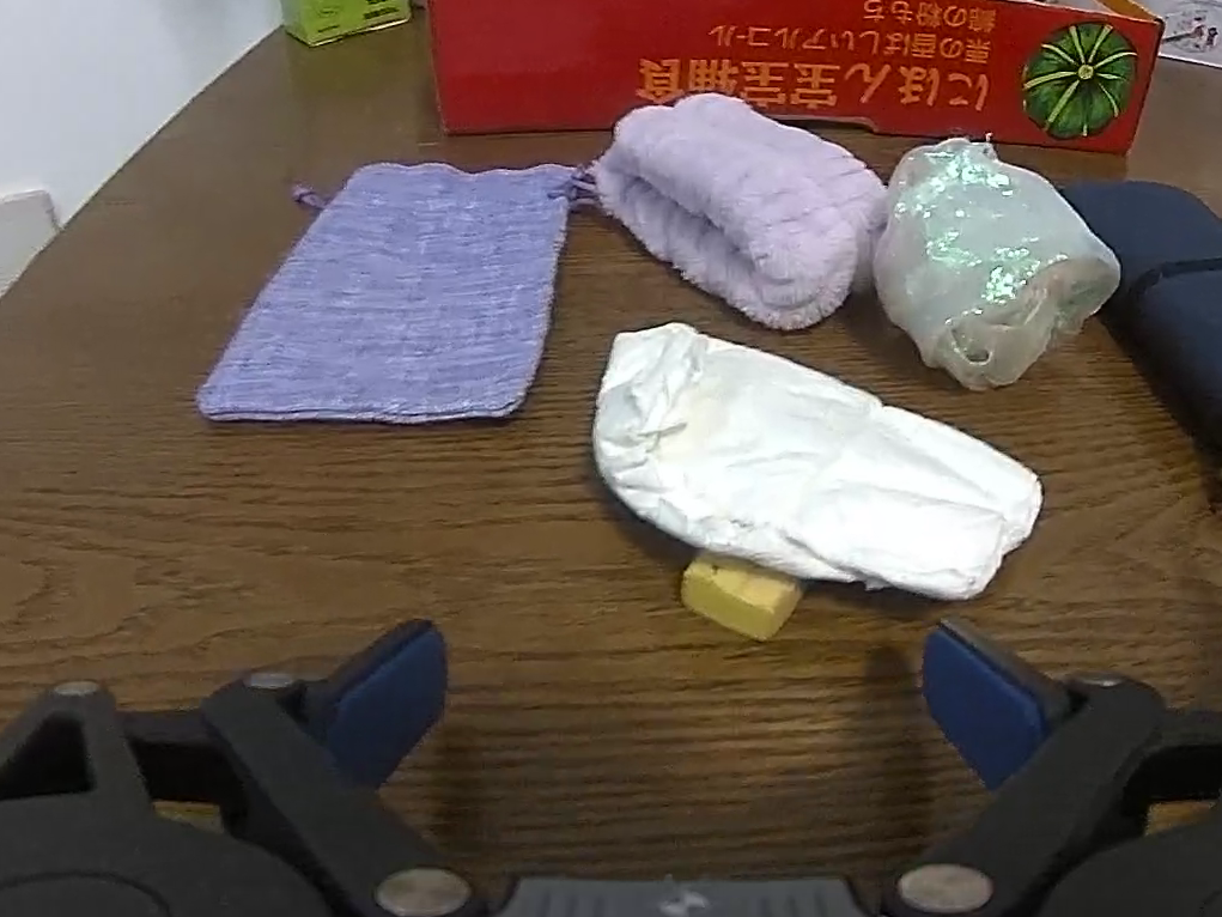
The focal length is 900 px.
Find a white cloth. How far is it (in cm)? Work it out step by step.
Location: (735, 449)
Edge pixels: (598, 403), (1014, 547)
Size in pixels = √((1014 - 598)² + (547 - 403)²) = 440 px
Actual size ≈ 9.6 cm
Distance = focal length × actual size / size in pixels = 900 × 9.6 / 440 = 19.6 cm
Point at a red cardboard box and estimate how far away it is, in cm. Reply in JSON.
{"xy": [561, 17], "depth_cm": 33.2}
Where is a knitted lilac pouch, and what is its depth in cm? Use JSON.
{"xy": [408, 309], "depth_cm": 26.0}
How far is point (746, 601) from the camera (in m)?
0.171
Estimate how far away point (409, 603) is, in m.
0.181
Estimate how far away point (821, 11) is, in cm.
33.3
